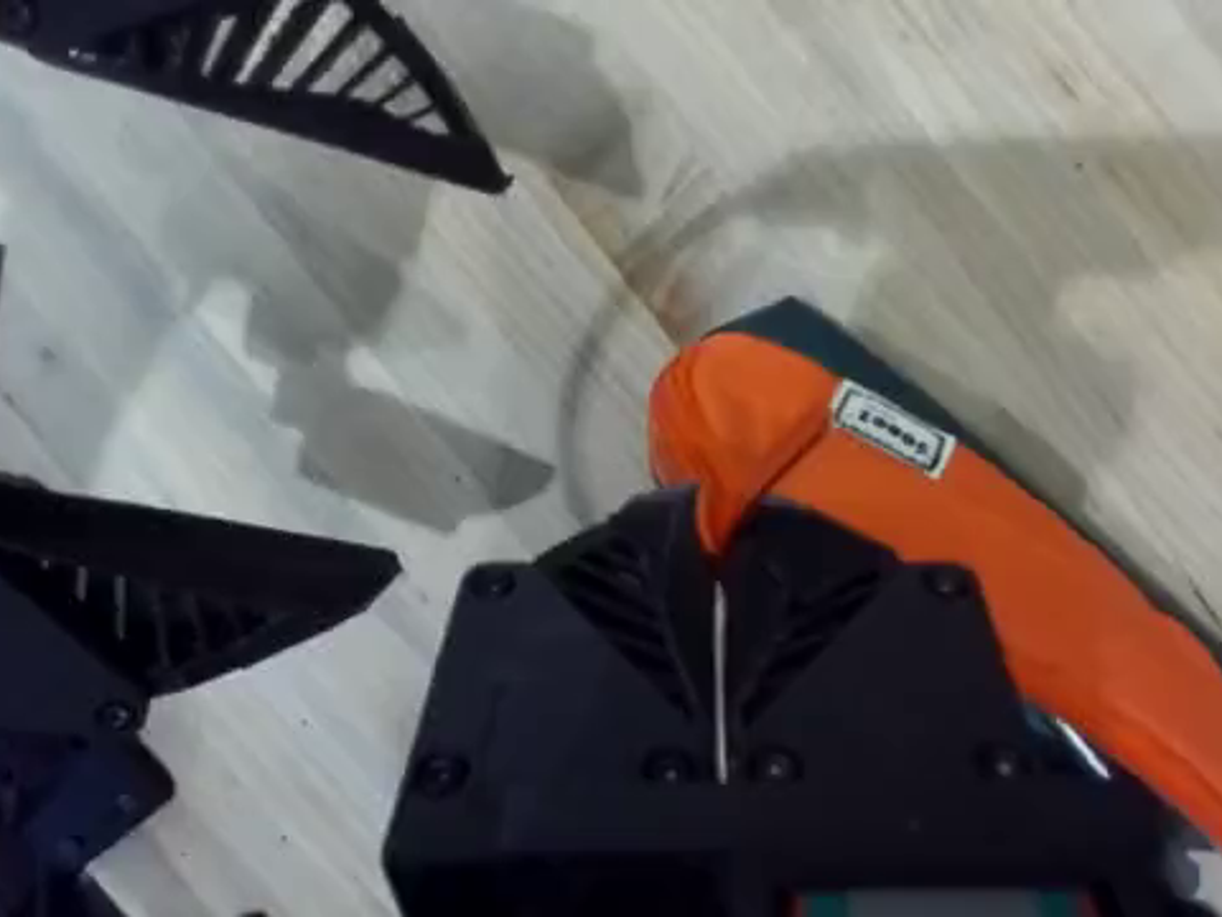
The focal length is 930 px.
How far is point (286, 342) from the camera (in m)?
0.340
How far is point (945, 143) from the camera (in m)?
0.291
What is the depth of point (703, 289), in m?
0.313
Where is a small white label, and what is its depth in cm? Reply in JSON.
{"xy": [866, 416], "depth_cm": 26.5}
